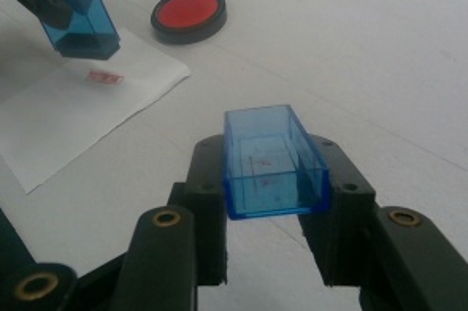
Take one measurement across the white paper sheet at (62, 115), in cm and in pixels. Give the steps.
Real size ~ 14.7 cm
Edge pixels: (2, 156), (159, 51)
Size in the image = sqrt((159 - 2)**2 + (156 - 51)**2) = 189 px
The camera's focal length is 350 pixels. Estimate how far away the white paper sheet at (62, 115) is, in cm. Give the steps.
Distance = focal length * real size / size in the image = 350 * 14.7 / 189 = 27.2 cm
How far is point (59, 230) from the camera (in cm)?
21.1
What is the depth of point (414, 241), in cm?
6.3
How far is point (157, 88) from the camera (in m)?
0.27
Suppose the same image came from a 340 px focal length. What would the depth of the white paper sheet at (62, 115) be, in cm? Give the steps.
Distance = focal length * real size / size in the image = 340 * 14.7 / 189 = 26.4 cm
